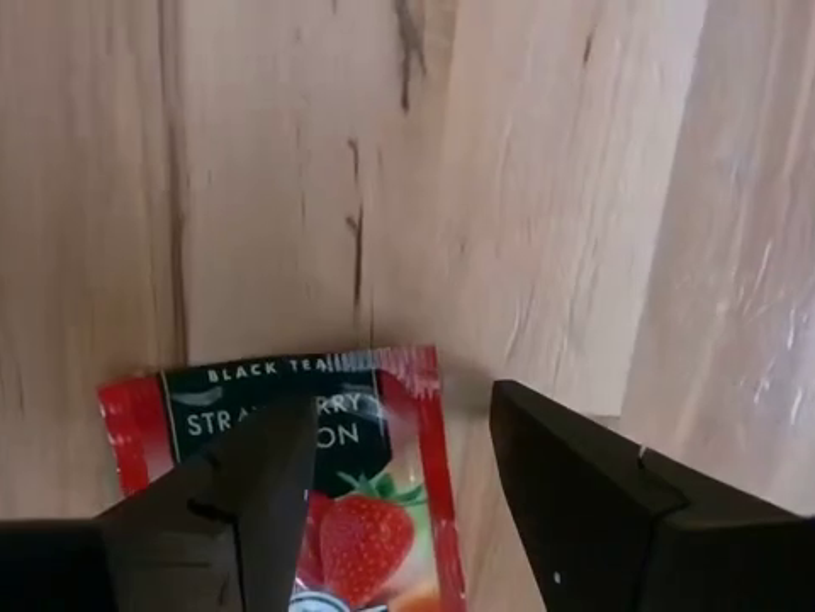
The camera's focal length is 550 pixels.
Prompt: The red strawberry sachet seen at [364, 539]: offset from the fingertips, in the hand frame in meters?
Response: left: 0.010 m, down: 0.024 m, back: 0.012 m

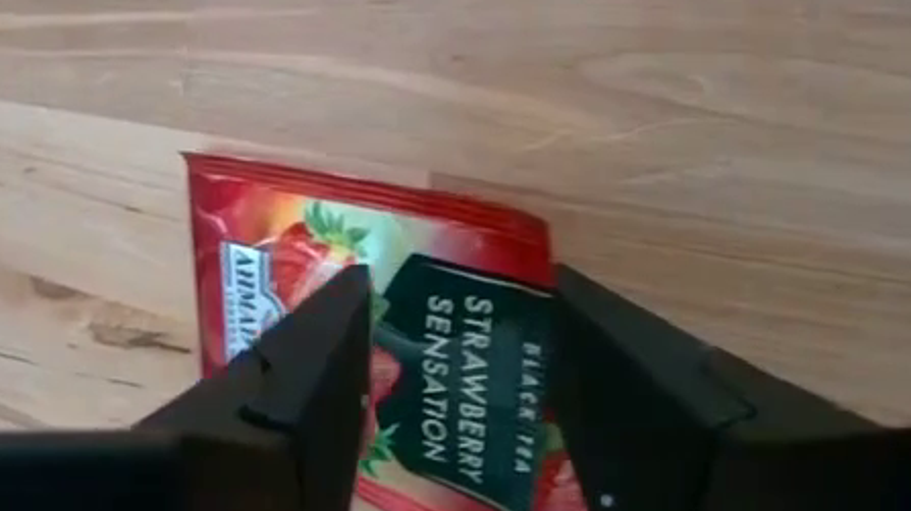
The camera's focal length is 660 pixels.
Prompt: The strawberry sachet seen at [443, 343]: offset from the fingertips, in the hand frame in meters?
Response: left: 0.004 m, down: 0.007 m, back: 0.005 m

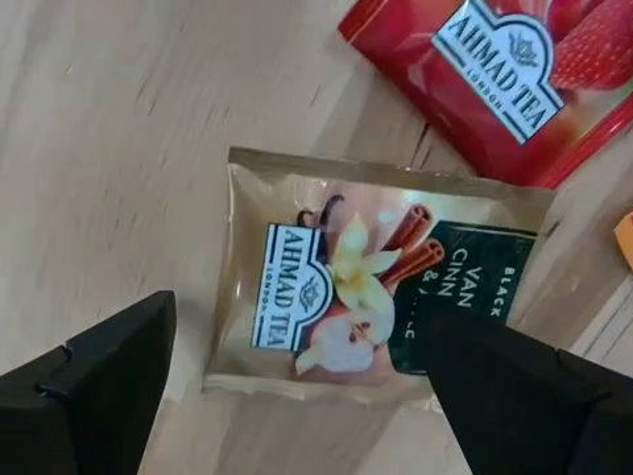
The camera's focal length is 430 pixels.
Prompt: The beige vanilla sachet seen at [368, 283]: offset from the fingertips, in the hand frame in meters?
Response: right: 0.015 m, up: 0.011 m, back: 0.003 m

